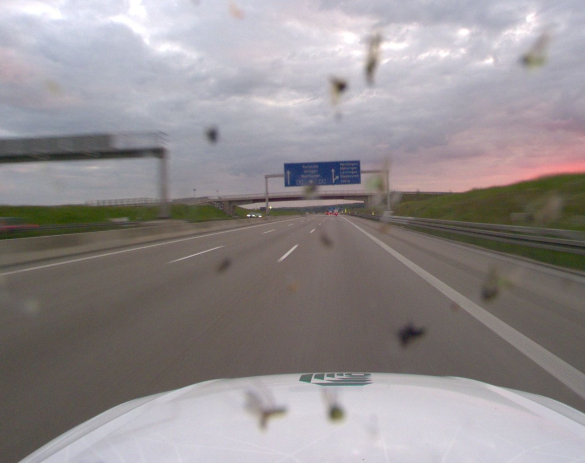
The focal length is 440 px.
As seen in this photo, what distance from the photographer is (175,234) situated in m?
28.5

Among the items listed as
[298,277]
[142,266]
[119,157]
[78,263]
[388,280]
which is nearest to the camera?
[388,280]

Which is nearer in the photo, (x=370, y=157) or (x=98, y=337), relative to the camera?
(x=98, y=337)

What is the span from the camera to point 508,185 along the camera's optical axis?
31.3 m

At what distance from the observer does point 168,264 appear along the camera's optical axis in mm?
13750

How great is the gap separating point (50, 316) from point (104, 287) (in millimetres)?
2524

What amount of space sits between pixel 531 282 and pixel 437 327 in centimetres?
421

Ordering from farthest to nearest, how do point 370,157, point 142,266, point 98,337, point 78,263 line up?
point 370,157 > point 78,263 > point 142,266 > point 98,337

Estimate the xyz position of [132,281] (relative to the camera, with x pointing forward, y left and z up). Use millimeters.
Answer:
(10521, 3618, -1111)

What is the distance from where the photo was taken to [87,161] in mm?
30331

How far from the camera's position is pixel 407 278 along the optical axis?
9731mm

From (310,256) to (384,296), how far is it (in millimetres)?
7128

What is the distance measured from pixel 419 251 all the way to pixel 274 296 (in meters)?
9.28

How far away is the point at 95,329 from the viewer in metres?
6.25

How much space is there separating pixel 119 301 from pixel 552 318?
701 centimetres

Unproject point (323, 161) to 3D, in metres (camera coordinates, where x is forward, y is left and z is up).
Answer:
(72.78, -5.43, 11.70)

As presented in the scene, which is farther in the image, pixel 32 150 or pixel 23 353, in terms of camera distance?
pixel 32 150

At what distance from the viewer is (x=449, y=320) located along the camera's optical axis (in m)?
5.88

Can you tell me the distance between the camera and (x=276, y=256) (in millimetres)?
15323

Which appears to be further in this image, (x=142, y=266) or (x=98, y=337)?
(x=142, y=266)

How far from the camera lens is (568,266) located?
10.3 meters

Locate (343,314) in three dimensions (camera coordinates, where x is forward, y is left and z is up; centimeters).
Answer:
(648, -77, -120)

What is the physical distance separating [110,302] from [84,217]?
58093 mm
